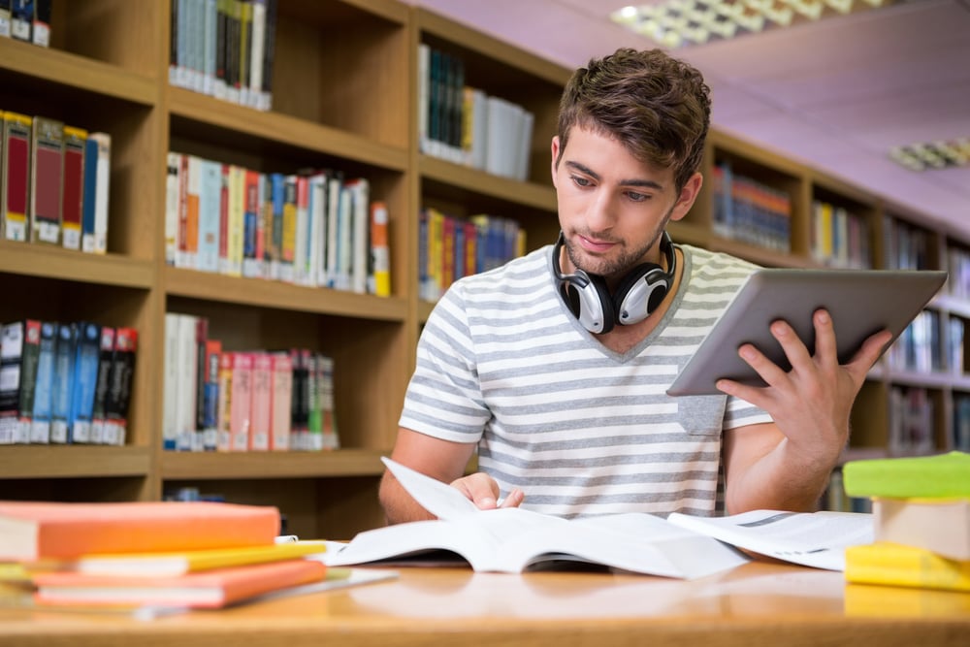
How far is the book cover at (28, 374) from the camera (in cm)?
192.9
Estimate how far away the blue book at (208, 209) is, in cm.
225.4
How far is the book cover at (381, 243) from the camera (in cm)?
265.0
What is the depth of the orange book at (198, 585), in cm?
62.0
